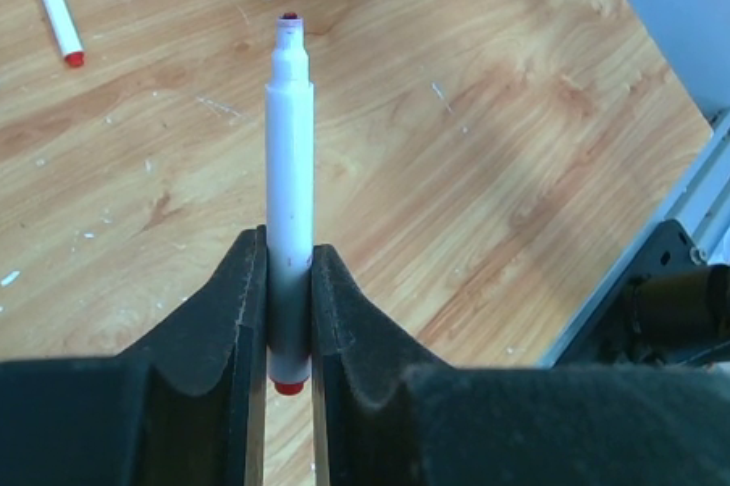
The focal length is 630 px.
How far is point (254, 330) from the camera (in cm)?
10.0
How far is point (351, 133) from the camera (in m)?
0.382
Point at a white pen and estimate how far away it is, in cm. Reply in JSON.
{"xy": [289, 91], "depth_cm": 11.4}
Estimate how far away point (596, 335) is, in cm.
42.2
